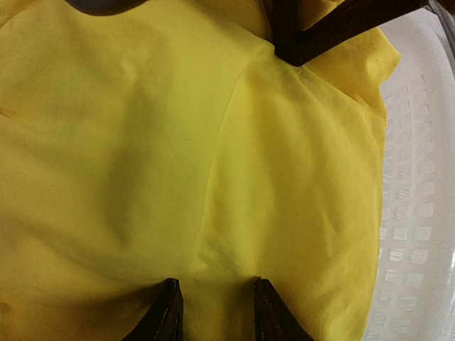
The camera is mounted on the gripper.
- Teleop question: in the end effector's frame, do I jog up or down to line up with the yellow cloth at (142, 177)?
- Up.
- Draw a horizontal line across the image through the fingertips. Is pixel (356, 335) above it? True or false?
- False.
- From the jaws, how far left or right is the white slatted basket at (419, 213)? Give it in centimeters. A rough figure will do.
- Right by 17 cm.
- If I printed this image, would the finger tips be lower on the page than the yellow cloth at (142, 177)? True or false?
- True.
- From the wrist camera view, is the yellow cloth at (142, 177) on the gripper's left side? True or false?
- True.
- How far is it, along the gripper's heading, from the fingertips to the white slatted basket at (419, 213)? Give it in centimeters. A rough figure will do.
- 6 cm.
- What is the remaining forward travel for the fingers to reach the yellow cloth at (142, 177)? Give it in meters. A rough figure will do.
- 0.01 m.
